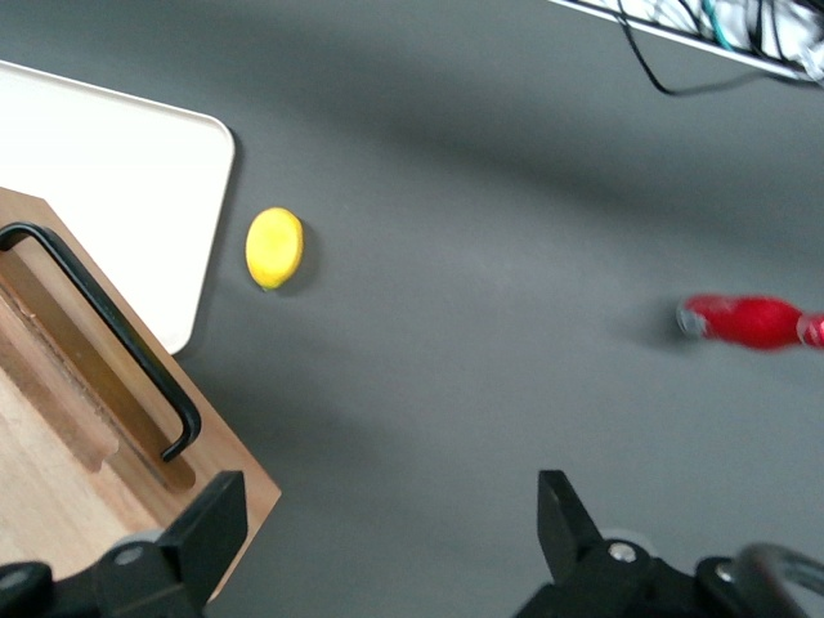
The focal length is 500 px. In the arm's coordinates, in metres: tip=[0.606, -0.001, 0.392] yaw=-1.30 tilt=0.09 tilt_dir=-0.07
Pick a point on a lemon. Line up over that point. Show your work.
Lemon: pixel (276, 231)
Spot straight below the gripper: (401, 341)
Offset right in the image ≈ -0.128 m
Offset up in the image ≈ 0.124 m
Image right, in the arm's axes = (cos(yaw), sin(yaw)) = (cos(-1.30), sin(-1.30)) = (0.267, -0.964)
Image up, in the arm's axes = (-sin(yaw), cos(yaw)) = (0.964, 0.267)
Move = offset right × image right + offset up × image up = -0.128 × (0.267, -0.964) + 0.124 × (0.964, 0.267) = (0.085, 0.157) m
Target = tip + move = (0.606, -0.001) + (0.085, 0.157) = (0.691, 0.156) m
Distance to move = √(0.085² + 0.157²) = 0.179 m
Lined up already (within 0.02 m)? 0.179 ≥ 0.02, so no
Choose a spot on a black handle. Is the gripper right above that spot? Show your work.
Black handle: pixel (18, 231)
Spot straight below the gripper: (401, 341)
Offset right in the image ≈ -0.218 m
Offset up in the image ≈ 0.099 m
Image right, in the arm's axes = (cos(yaw), sin(yaw)) = (cos(-1.30), sin(-1.30)) = (0.267, -0.964)
Image up, in the arm's axes = (-sin(yaw), cos(yaw)) = (0.964, 0.267)
Move = offset right × image right + offset up × image up = -0.218 × (0.267, -0.964) + 0.099 × (0.964, 0.267) = (0.037, 0.237) m
Target = tip + move = (0.606, -0.001) + (0.037, 0.237) = (0.643, 0.236) m
Distance to move = √(0.037² + 0.237²) = 0.240 m
Lined up (within 0.02 m)? 0.240 ≥ 0.02, so no
